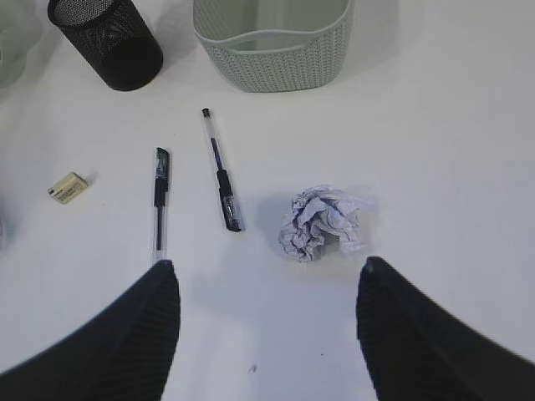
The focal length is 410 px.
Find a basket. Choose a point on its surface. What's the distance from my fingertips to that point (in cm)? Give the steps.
Where the fingertips would meet: pixel (265, 270), depth ≈ 12.1 cm
Basket: pixel (270, 45), depth ≈ 36.5 cm
Ahead = object depth - fingertip depth = 36.5 - 12.1 = 24.4 cm
Right of the fingertips ≈ 0.2 cm
Down from the fingertips ≈ -14.9 cm
Distance = √(ahead² + right² + down²) = √(24.4² + 0.2² + (-14.9)²) = 28.6 cm
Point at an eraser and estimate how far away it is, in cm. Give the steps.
Location: (73, 184)
Edge pixels: (54, 199), (81, 178)
Size in the image = √((81 - 54)² + (199 - 178)²) = 34 px
Actual size ≈ 3.5 cm
Distance = focal length × actual size / size in the image = 410 × 3.5 / 34 = 42.2 cm
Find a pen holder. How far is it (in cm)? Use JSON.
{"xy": [109, 31], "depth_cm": 42.0}
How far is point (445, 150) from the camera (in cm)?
37.4
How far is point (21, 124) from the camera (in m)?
0.506
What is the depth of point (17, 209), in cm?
45.3
